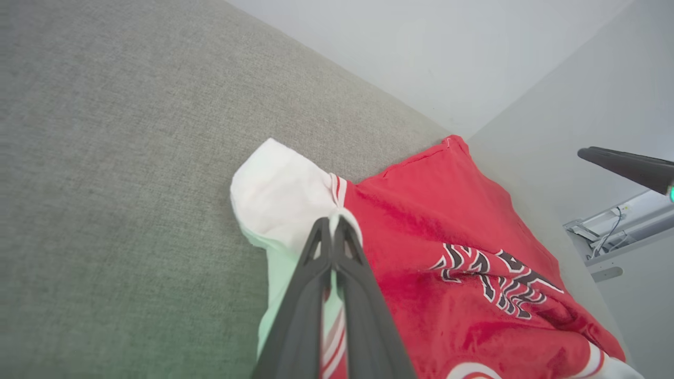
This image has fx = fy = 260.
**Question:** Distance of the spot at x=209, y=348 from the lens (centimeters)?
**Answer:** 11.7 centimeters

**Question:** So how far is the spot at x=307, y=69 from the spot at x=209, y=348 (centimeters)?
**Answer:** 24.5 centimeters

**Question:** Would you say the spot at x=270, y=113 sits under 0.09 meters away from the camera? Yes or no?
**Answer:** no

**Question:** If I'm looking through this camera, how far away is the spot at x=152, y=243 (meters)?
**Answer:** 0.124 meters

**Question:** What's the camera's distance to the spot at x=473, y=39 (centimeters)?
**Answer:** 53.1 centimeters

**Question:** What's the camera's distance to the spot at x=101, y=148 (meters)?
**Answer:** 0.131 meters

